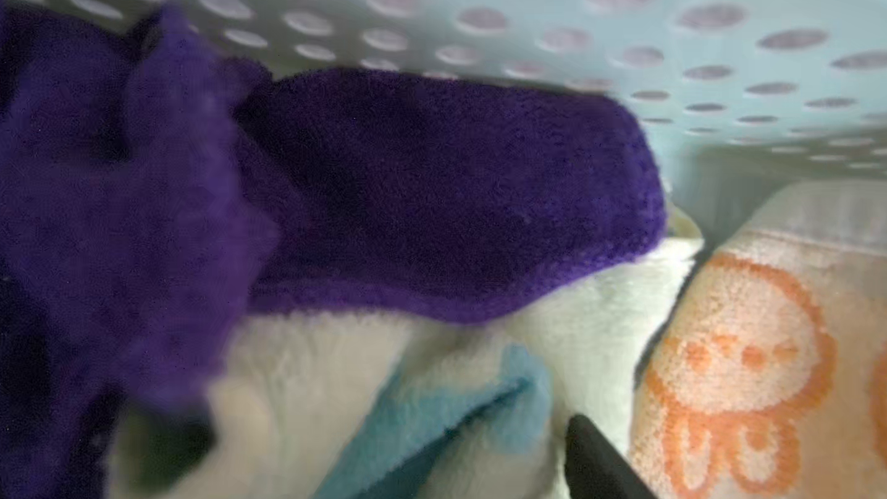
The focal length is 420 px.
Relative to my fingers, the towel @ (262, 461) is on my left.
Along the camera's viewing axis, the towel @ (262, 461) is 5.7 centimetres out.
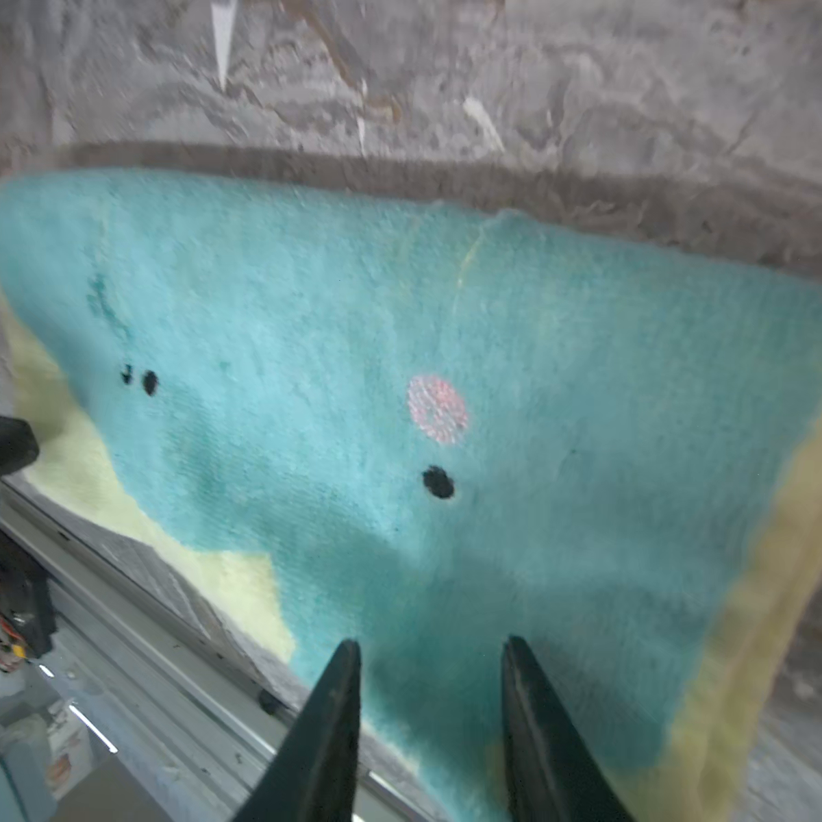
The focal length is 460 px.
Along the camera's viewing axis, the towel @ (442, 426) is 10.2 centimetres out.
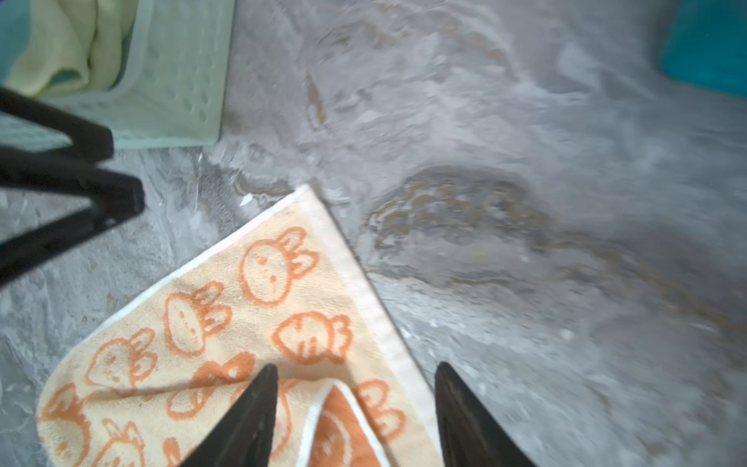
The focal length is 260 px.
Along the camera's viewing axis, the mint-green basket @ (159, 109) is 17.2 centimetres out.
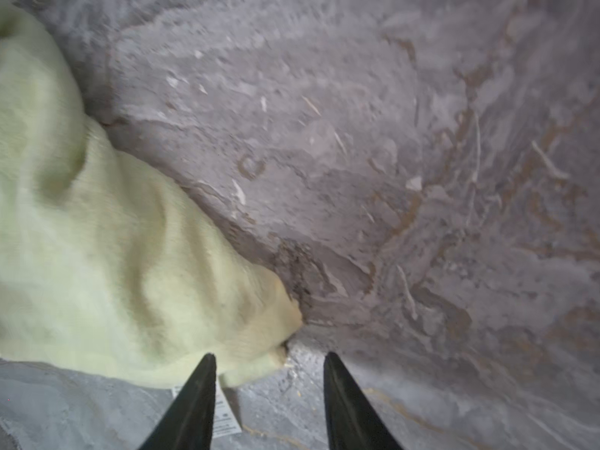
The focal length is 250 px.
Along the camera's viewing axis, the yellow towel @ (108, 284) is 10.9 centimetres out.
